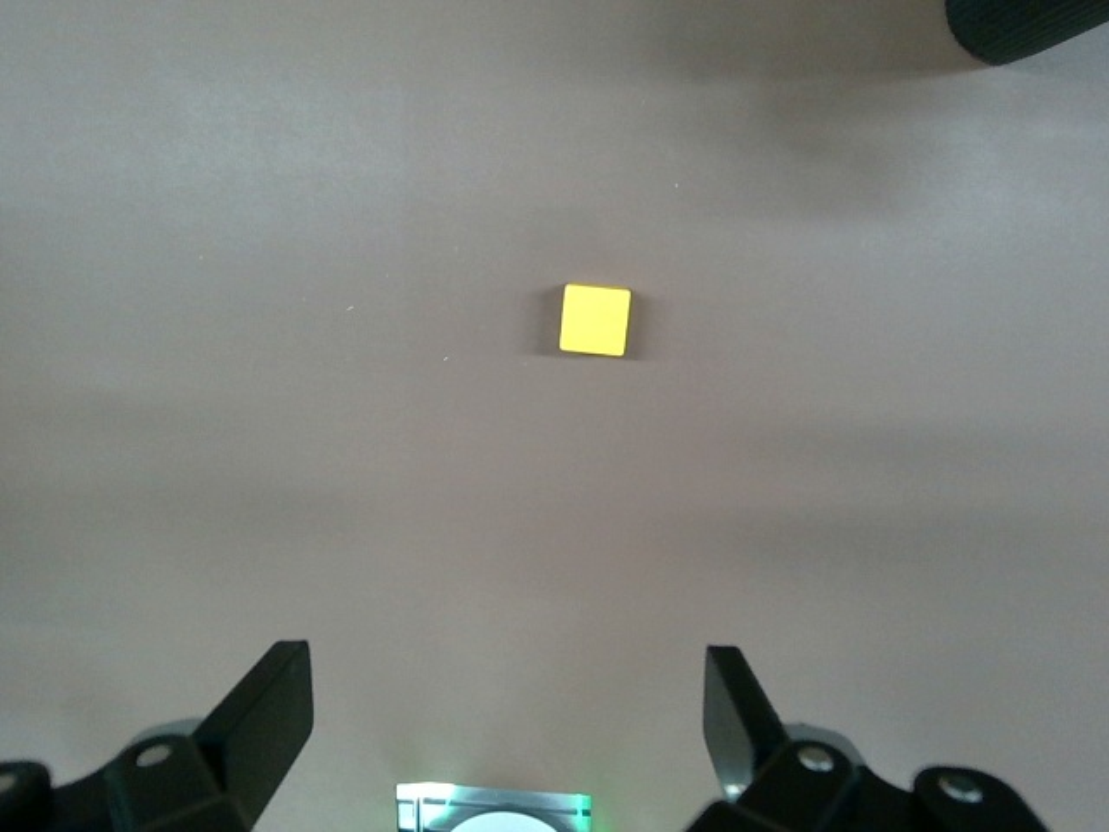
Input: How much jaw opening does the block @ (595, 311) require?
(a) 2.0 inches (b) 1.4 inches (c) 0.9 inches
Output: a
Input: camera to the block @ (595, 311) distance pls
(a) 42.9 inches (b) 20.2 inches (c) 91.3 inches (d) 9.5 inches
Output: b
